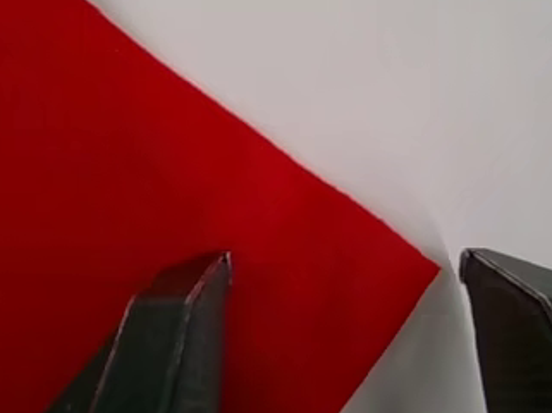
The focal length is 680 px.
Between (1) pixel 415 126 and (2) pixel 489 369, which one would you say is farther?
(1) pixel 415 126

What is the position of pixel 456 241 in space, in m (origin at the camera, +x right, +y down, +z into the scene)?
(0.028, 0.006, 0.105)

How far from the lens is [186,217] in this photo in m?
0.102

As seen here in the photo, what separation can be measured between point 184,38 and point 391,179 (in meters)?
0.040

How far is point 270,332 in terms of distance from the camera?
10.0cm

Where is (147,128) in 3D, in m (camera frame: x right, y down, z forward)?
(-0.019, -0.012, 0.103)

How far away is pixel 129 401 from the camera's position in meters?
0.063

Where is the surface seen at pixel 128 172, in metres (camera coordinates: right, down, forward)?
(-0.022, -0.005, 0.101)

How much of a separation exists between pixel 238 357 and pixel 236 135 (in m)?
0.034

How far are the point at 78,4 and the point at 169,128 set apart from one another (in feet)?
0.080

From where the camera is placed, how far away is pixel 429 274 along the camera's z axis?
0.103 m

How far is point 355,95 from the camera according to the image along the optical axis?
0.109m

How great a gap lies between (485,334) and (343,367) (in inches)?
0.90

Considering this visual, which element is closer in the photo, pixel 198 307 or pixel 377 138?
pixel 198 307

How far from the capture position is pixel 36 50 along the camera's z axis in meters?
0.102

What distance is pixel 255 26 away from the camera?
11.0cm

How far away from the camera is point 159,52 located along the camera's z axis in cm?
10.7

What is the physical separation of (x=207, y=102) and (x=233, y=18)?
16 millimetres

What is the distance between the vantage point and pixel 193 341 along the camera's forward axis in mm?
73

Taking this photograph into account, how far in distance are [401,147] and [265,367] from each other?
0.133ft
